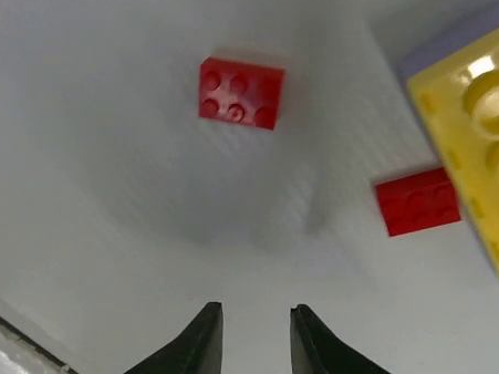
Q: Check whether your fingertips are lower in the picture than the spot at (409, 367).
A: no
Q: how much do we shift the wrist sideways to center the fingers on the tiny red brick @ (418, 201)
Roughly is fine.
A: right by 52 mm
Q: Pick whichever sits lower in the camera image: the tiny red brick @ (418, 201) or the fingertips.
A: the fingertips
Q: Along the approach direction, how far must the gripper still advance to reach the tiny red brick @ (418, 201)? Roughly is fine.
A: roughly 19 mm
